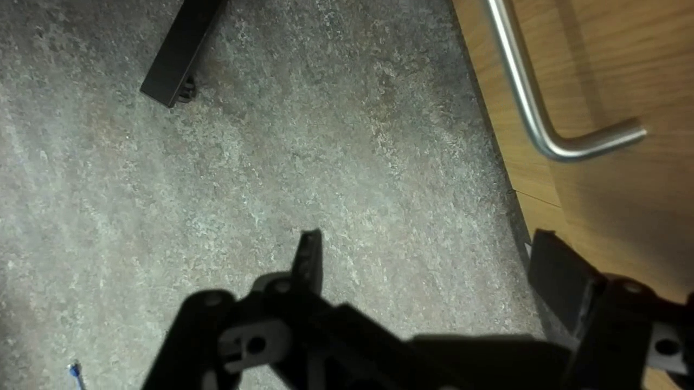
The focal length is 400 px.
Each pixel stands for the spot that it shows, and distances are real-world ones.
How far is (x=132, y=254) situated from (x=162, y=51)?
0.476 metres

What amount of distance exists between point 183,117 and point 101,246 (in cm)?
37.1

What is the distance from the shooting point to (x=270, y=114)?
0.880 meters

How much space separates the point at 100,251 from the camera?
0.947 m

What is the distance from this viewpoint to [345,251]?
91.4cm

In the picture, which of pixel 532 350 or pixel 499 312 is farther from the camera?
pixel 499 312

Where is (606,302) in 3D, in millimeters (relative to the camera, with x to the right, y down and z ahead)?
(67, 28, 104)

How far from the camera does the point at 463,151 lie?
2.848 feet

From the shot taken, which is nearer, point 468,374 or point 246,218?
point 468,374

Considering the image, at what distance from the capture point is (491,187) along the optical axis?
34.44 inches

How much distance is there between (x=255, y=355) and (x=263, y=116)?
32.07 inches

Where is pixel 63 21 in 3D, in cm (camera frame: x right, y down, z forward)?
(-63.0, -38.4, 87.8)

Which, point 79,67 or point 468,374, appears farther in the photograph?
point 79,67

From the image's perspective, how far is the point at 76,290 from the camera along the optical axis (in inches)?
37.97

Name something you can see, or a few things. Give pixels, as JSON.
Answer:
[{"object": "handle", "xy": [518, 71]}]

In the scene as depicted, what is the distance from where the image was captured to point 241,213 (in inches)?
36.04

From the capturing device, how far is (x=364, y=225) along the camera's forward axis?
903mm

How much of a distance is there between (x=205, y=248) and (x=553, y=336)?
83.1cm
